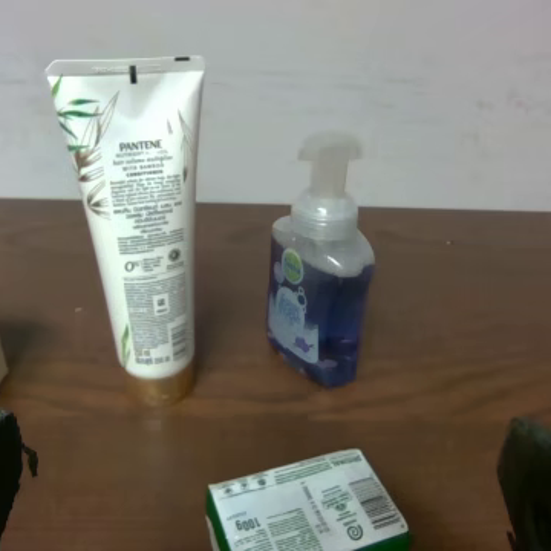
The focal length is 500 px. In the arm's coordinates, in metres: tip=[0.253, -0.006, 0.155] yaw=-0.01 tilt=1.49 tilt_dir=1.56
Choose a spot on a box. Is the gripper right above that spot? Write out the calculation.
Box: pixel (314, 504)
Going straight down, the gripper lands: below the image
Offset right in the image ~ 0.027 m
Offset up in the image ~ 0.089 m
Image right, in the arm's axes = (cos(yaw), sin(yaw)) = (cos(-0.01), sin(-0.01)) = (1.000, -0.010)
Image up, in the arm's axes = (-sin(yaw), cos(yaw)) = (0.010, 1.000)
Move = offset right * image right + offset up * image up = 0.027 * (1.000, -0.010) + 0.089 * (0.010, 1.000) = (0.028, 0.089) m
Goal = tip + move = (0.253, -0.006) + (0.028, 0.089) = (0.281, 0.083) m
Distance to move = sqrt(0.028**2 + 0.089**2) = 0.093 m
Lined up (within 0.02 m)? 0.093 >= 0.02, so no
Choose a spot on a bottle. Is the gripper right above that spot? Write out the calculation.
Bottle: pixel (322, 268)
Going straight down, the gripper lands: below the image
Offset right in the image ~ 0.039 m
Offset up in the image ~ 0.203 m
Image right, in the arm's axes = (cos(yaw), sin(yaw)) = (cos(-0.01), sin(-0.01)) = (1.000, -0.010)
Image up, in the arm's axes = (-sin(yaw), cos(yaw)) = (0.010, 1.000)
Move = offset right * image right + offset up * image up = 0.039 * (1.000, -0.010) + 0.203 * (0.010, 1.000) = (0.041, 0.203) m
Goal = tip + move = (0.253, -0.006) + (0.041, 0.203) = (0.294, 0.197) m
Distance to move = sqrt(0.041**2 + 0.203**2) = 0.207 m
Lined up (within 0.02 m)? 0.207 >= 0.02, so no
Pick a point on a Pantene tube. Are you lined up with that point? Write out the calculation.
Pantene tube: pixel (127, 100)
Going straight down, the gripper lands: below the image
Offset right in the image ~ -0.063 m
Offset up in the image ~ 0.187 m
Image right, in the arm's axes = (cos(yaw), sin(yaw)) = (cos(-0.01), sin(-0.01)) = (1.000, -0.010)
Image up, in the arm's axes = (-sin(yaw), cos(yaw)) = (0.010, 1.000)
Move = offset right * image right + offset up * image up = -0.063 * (1.000, -0.010) + 0.187 * (0.010, 1.000) = (-0.061, 0.188) m
Goal = tip + move = (0.253, -0.006) + (-0.061, 0.188) = (0.192, 0.182) m
Distance to move = sqrt((-0.061)**2 + 0.188**2) = 0.198 m
Lined up (within 0.02 m)? 0.198 >= 0.02, so no
